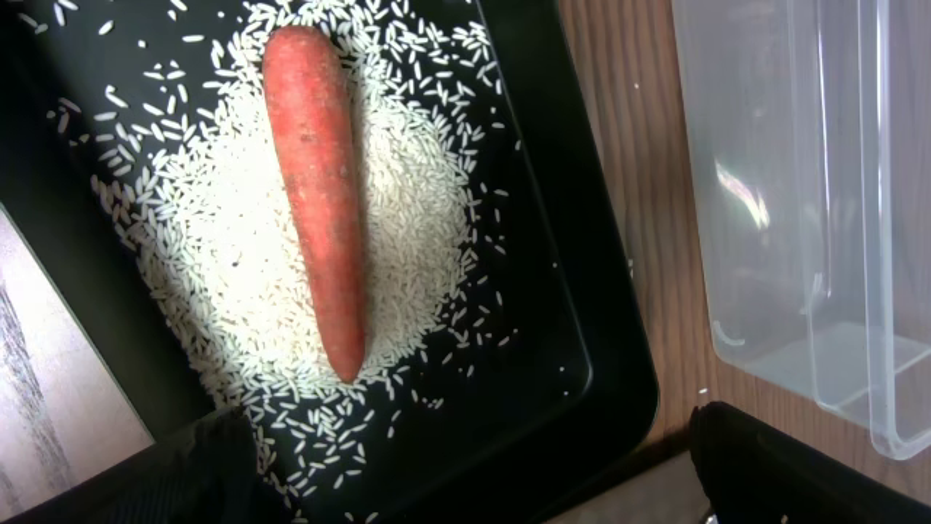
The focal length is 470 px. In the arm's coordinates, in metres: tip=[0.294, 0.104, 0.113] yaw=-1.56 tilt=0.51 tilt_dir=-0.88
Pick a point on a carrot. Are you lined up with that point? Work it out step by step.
Carrot: at (306, 79)
Going straight down, the gripper lands at: (364, 311)
Offset right in the picture ≈ -0.020 m
Offset up in the picture ≈ 0.085 m
Picture right, in the arm's axes = (cos(yaw), sin(yaw)) = (cos(-1.56), sin(-1.56)) = (0.011, -1.000)
Picture up, in the arm's axes = (-sin(yaw), cos(yaw)) = (1.000, 0.011)
Move = offset right × picture right + offset up × picture up = -0.020 × (0.011, -1.000) + 0.085 × (1.000, 0.011) = (0.085, 0.021) m
Target = tip + move = (0.294, 0.104) + (0.085, 0.021) = (0.379, 0.125) m
Distance to move = √(0.085² + 0.021²) = 0.088 m
Lined up (within 0.02 m)? 0.088 ≥ 0.02, so no
